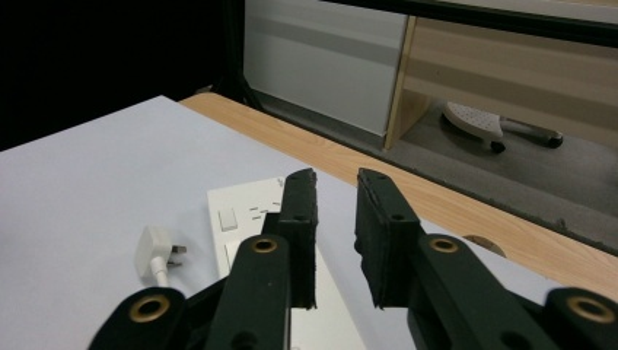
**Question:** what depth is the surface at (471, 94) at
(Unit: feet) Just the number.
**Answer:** 4.1

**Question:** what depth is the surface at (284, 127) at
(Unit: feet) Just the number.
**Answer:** 1.7

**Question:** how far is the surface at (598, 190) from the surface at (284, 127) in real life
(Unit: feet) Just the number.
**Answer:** 5.1

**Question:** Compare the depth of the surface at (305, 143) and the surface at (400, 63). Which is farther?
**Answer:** surface at (400, 63)

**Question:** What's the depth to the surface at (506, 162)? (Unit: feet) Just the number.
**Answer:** 5.0

